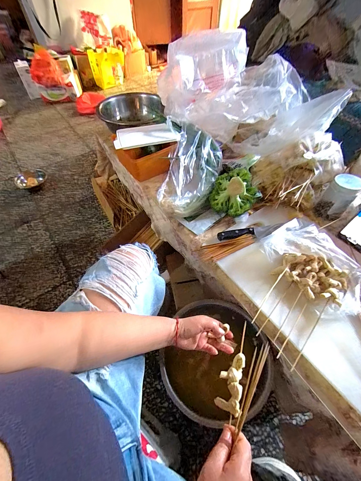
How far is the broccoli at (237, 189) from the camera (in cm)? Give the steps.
Edge pixels: (211, 208), (255, 187)
True size ≈ 14.0 cm
Size in pixels = √((255 - 211)² + (208 - 187)²) = 49 px
Focal length ≈ 210 px
Distance from the camera = focal length × true size / size in pixels = 210 × 14.0 / 49 = 60.0 cm
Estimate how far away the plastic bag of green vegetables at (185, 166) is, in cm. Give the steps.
Edge pixels: (205, 133), (174, 218)
True size ≈ 28.2 cm
Size in pixels = √((205 - 174)² + (218 - 133)²) = 90 px
Distance from the camera = focal length × true size / size in pixels = 210 × 28.2 / 90 = 65.8 cm
